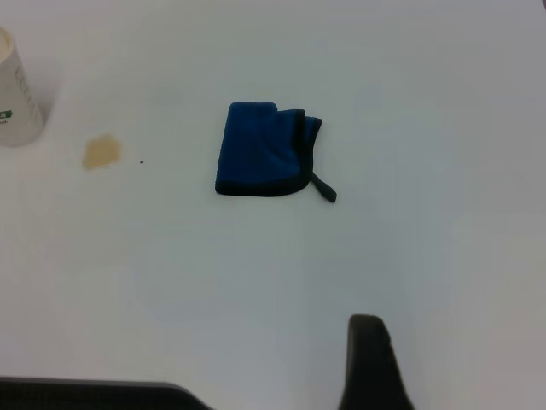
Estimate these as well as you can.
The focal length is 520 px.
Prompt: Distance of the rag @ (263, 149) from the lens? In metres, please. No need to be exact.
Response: Somewhere near 0.58m.

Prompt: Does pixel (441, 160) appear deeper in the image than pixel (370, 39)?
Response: no

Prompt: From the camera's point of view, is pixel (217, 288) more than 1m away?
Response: no

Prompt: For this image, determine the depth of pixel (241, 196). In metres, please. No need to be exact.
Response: It's 0.56m away.

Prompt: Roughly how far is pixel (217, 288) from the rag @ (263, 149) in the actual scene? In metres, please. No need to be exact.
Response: Somewhere around 0.17m.

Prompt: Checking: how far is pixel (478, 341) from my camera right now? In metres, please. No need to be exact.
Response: The camera is 0.47m from pixel (478, 341).

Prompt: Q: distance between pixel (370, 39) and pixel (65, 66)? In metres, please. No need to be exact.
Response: ~0.40m

